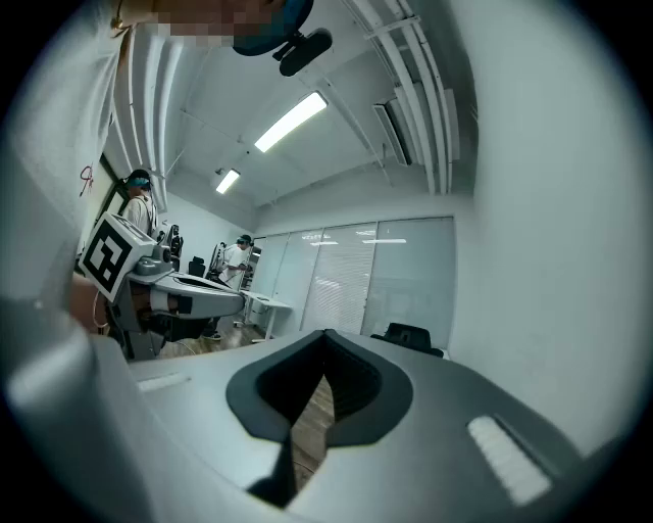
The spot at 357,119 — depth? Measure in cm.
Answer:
210.5
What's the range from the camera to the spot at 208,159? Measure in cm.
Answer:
324.1
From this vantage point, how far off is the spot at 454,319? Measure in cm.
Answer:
160.3
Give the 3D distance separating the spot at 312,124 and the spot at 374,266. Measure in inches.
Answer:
111.4
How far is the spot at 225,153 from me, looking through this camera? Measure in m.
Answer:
3.052
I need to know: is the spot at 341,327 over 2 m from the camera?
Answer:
yes
